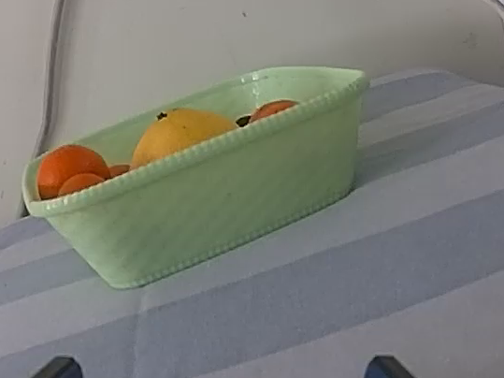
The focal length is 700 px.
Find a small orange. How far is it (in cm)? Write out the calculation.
Location: (67, 160)
Opposite edges: (37, 179), (100, 156)
Apparent size = √((100 − 37)² + (179 − 156)²) = 67 px
Real size ≈ 3.4 cm
Depth = focal length × real size / apparent size = 700 × 3.4 / 67 = 35.5 cm
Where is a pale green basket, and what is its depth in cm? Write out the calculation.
Location: (249, 181)
Opposite edges: (61, 233), (359, 108)
Apparent size = √((359 − 61)² + (233 − 108)²) = 323 px
Real size ≈ 14.7 cm
Depth = focal length × real size / apparent size = 700 × 14.7 / 323 = 31.9 cm
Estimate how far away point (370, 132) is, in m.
0.417
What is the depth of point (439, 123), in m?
0.393
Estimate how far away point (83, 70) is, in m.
0.515
